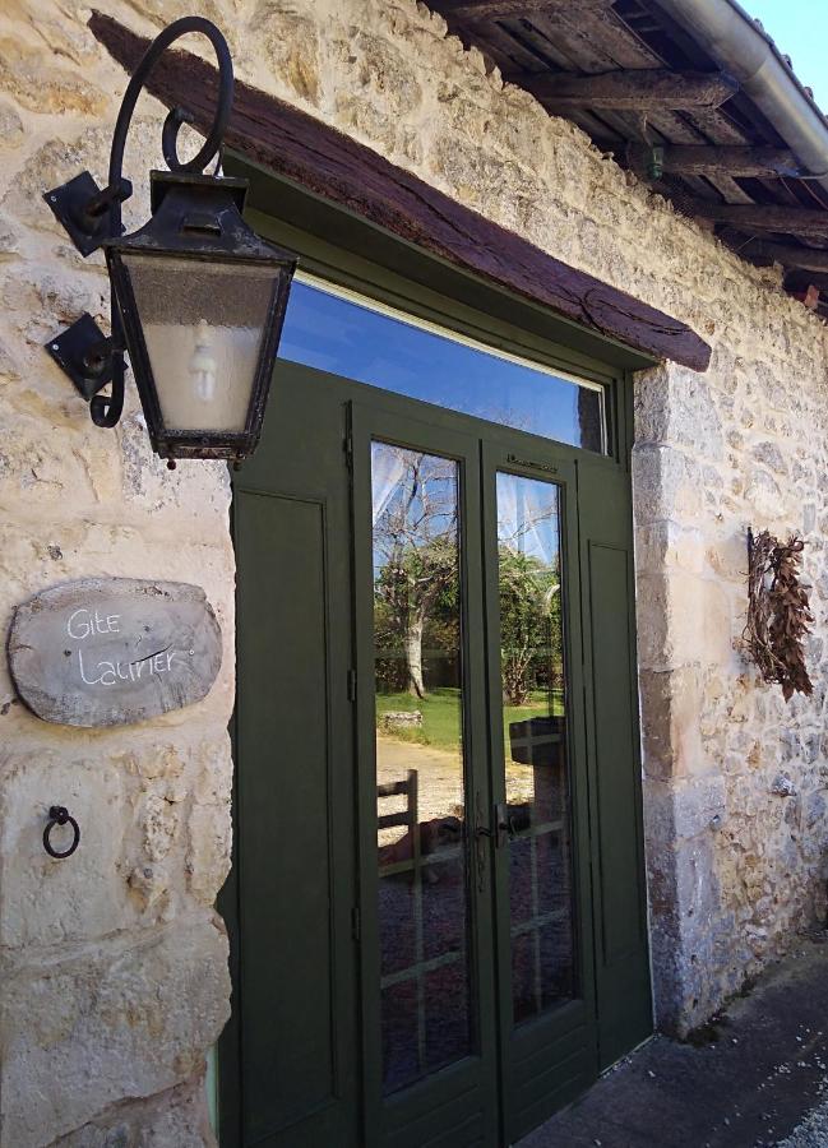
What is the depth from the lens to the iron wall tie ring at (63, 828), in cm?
161.3
